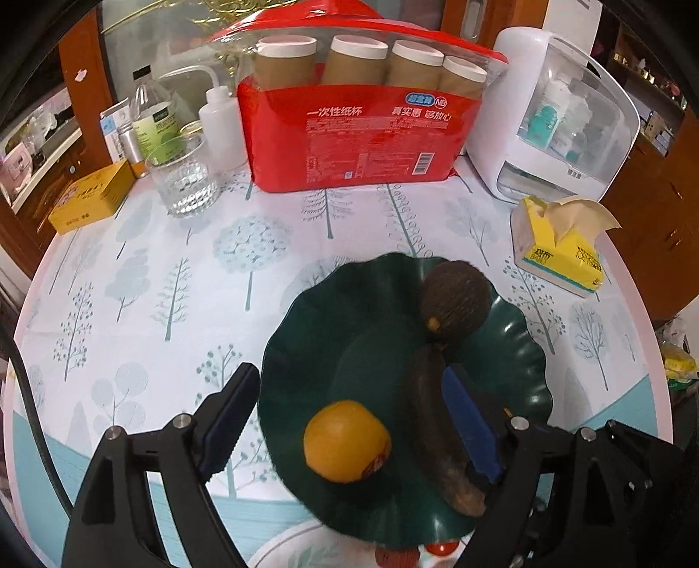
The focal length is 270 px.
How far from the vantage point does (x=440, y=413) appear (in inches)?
6.23

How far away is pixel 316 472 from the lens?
152 millimetres

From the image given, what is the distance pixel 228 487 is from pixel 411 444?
0.14m

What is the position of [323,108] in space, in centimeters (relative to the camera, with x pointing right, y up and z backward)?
(-2.4, 18.1, -21.3)

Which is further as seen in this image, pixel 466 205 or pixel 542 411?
pixel 466 205

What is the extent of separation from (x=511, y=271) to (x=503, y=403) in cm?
16.3

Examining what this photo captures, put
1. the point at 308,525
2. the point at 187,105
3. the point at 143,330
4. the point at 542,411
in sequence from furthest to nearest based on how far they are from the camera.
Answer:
the point at 187,105, the point at 143,330, the point at 542,411, the point at 308,525

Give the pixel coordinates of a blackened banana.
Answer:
(441, 433)

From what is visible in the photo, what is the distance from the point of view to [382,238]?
287 millimetres

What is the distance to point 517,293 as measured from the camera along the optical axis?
263 millimetres

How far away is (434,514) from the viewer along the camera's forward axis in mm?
140

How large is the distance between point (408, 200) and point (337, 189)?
0.09 m

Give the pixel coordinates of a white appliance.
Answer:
[555,118]

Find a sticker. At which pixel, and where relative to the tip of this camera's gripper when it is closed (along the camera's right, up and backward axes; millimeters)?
(375, 465), offset (17, -65, -5)

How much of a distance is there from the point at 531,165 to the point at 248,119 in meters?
0.35

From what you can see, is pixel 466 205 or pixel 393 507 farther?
pixel 466 205

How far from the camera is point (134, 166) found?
1.051 ft

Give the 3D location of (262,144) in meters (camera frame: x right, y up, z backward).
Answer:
(-0.091, 0.161, -0.243)

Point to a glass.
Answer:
(184, 179)

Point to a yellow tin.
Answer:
(92, 201)

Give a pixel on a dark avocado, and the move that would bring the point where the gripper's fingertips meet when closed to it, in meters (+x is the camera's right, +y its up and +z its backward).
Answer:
[457,297], offset (0.074, 0.034, -0.042)

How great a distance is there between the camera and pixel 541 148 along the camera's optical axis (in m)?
0.25

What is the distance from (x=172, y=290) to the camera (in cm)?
23.4
